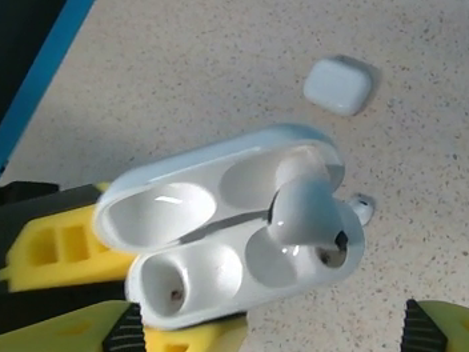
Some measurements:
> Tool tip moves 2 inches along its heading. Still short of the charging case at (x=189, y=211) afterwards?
no
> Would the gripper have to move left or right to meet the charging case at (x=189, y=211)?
left
